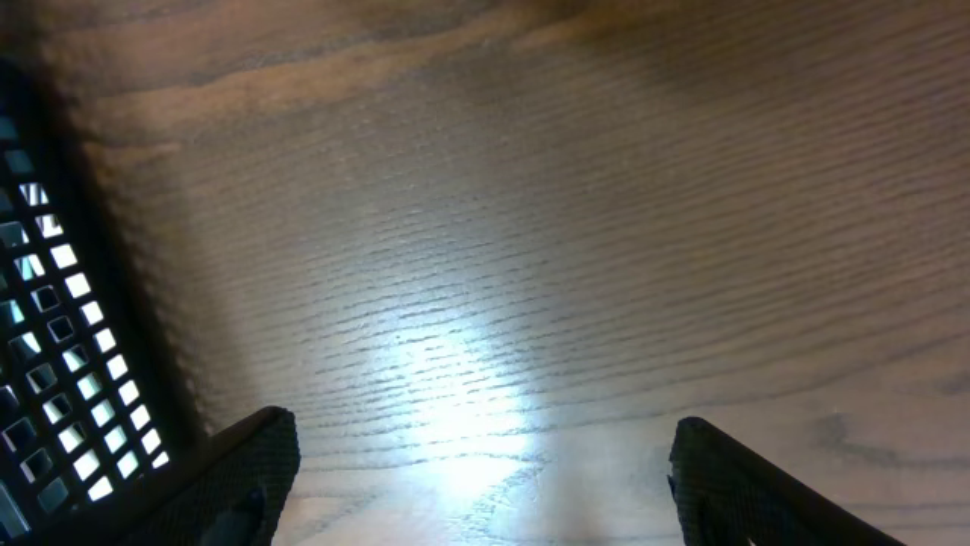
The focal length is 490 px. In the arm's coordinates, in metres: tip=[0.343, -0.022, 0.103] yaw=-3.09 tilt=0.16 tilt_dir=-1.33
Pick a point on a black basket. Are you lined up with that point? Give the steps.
Black basket: at (99, 422)
Going straight down, the gripper lands at: (490, 280)
Offset right in the image ≈ -0.149 m
Offset up in the image ≈ -0.047 m
Image right, in the arm's axes = (cos(yaw), sin(yaw)) = (cos(-3.09), sin(-3.09)) = (-0.999, -0.052)
Image up, in the arm's axes = (-sin(yaw), cos(yaw)) = (0.052, -0.999)
Move = offset right · image right + offset up · image up = -0.149 · (-0.999, -0.052) + (-0.047) · (0.052, -0.999) = (0.146, 0.055) m
Target = tip + move = (0.343, -0.022) + (0.146, 0.055) = (0.489, 0.033) m
Length of the move = √(0.146² + 0.055²) = 0.156 m
Lined up (within 0.02 m)? 0.156 ≥ 0.02, so no
